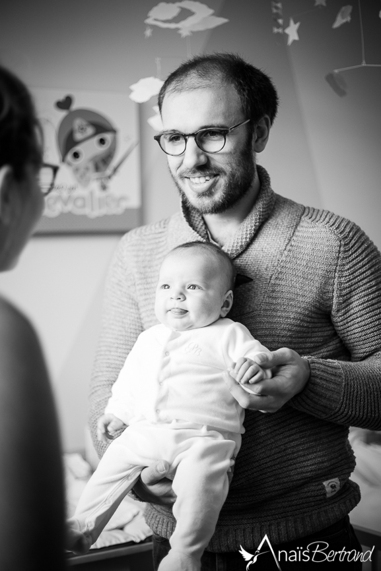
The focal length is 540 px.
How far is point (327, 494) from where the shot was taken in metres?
1.22

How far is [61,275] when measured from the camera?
264 cm

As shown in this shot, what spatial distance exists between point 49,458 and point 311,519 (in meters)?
0.85

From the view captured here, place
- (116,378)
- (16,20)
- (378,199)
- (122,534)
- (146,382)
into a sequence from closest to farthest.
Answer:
(146,382) → (116,378) → (122,534) → (16,20) → (378,199)

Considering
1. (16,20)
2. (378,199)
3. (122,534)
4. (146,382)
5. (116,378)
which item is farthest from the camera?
(378,199)

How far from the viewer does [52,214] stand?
2.59 metres

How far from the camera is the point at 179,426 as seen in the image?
43.1 inches

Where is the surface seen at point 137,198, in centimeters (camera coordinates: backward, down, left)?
(-270, -43, 26)

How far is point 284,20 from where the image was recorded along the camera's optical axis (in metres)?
2.83

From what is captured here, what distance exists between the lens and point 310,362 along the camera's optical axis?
1156 mm

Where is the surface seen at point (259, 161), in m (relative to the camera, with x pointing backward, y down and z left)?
(-2.86, -0.65, -0.36)

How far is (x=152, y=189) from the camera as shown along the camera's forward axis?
2.75 meters

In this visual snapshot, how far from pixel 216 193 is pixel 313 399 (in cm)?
51

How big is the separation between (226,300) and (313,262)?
223 millimetres

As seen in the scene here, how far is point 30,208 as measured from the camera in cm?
60

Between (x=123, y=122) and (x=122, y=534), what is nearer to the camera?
(x=122, y=534)

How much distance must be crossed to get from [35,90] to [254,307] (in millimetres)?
1742

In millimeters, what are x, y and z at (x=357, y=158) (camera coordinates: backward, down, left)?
(-2915, -680, -893)

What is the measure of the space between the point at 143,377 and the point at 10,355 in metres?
0.67

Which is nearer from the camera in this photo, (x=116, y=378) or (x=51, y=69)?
(x=116, y=378)

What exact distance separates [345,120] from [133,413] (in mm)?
2268

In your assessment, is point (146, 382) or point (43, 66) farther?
point (43, 66)

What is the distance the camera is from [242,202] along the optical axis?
4.40 feet
